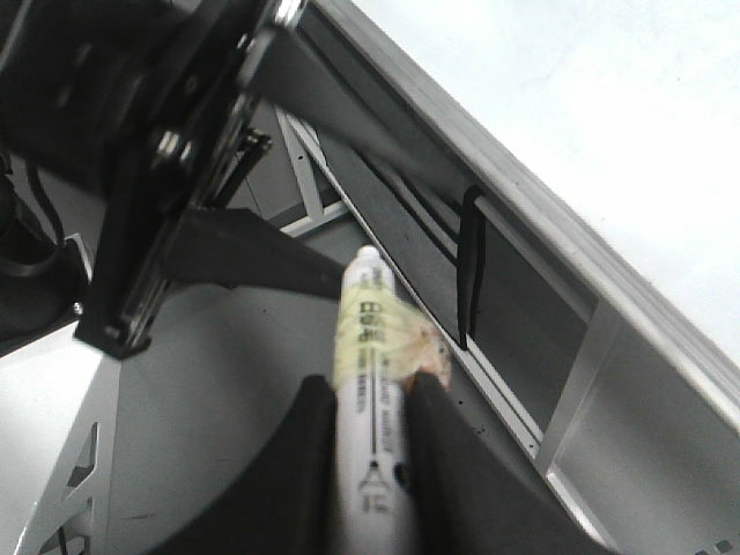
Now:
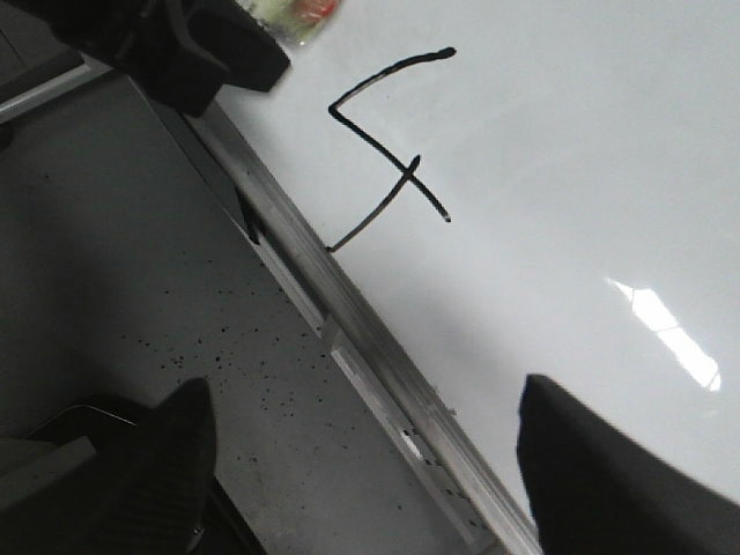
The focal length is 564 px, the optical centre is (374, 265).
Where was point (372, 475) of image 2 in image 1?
out of view
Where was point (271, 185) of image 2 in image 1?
[544, 192]
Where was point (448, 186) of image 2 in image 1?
out of view
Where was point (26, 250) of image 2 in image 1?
[245, 372]
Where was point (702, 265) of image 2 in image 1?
out of view
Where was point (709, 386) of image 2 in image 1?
out of view
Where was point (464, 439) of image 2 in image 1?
out of view
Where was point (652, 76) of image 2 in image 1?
out of view
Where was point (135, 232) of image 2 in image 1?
hidden
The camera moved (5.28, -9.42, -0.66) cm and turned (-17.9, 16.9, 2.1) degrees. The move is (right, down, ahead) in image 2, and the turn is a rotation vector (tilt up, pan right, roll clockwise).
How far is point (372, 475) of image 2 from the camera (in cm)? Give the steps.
Match in image 1: out of view, so can't triangulate
Depth by eye ≈ 109.3 cm
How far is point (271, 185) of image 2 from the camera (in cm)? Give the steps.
Match in image 1: (544, 192)
Lens distortion: small
Corrected for the turn = (544, 192) rotated by (17.9, -16.9, -2.1) degrees = (373, 2)
Shift in y = 2 - 185 = -183 px
Pixels from centre = 2 - 265 = -263 px
Depth = (focal length × move down - pixels from centre × move ahead) / shift = (564 × (-9.42) - (-263) × (-0.66)) / (-183) = (-5312.88 - 173.58) / (-183) = -5486.46 / (-183) = 30.0 cm
